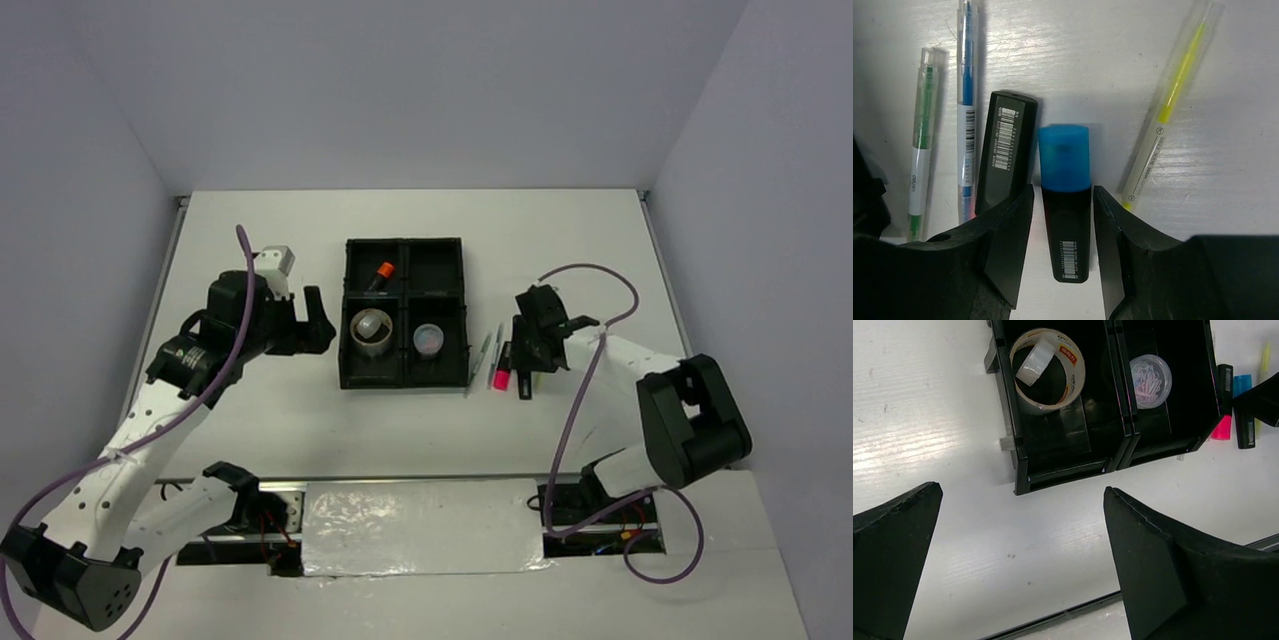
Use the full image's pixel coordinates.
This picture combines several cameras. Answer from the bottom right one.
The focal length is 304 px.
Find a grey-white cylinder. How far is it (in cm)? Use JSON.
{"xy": [1034, 364], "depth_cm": 30.2}
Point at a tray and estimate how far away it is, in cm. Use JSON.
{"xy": [1017, 478], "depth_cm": 29.5}
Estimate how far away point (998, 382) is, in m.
0.334
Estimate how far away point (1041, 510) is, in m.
0.359
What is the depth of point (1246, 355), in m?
0.442
